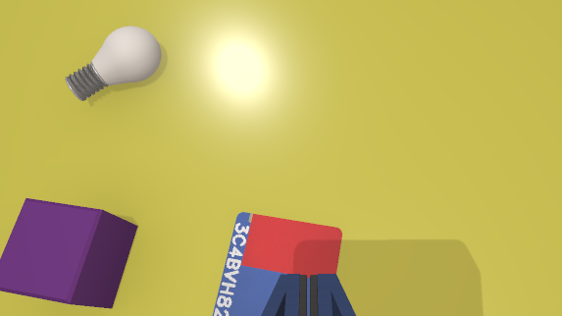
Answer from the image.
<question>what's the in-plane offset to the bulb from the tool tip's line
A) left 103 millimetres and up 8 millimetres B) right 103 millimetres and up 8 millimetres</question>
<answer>A) left 103 millimetres and up 8 millimetres</answer>
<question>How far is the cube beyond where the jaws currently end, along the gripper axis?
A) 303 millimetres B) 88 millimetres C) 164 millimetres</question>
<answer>B) 88 millimetres</answer>
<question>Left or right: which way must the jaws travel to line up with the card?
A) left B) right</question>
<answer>A) left</answer>
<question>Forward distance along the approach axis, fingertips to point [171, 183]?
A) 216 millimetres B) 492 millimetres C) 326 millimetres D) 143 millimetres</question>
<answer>D) 143 millimetres</answer>
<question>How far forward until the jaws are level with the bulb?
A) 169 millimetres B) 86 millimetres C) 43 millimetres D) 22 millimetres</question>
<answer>A) 169 millimetres</answer>
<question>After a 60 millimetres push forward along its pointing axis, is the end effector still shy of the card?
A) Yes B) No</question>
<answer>A) Yes</answer>
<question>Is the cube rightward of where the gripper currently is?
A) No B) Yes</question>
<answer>A) No</answer>
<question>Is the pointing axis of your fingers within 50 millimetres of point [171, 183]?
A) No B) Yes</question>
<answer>A) No</answer>
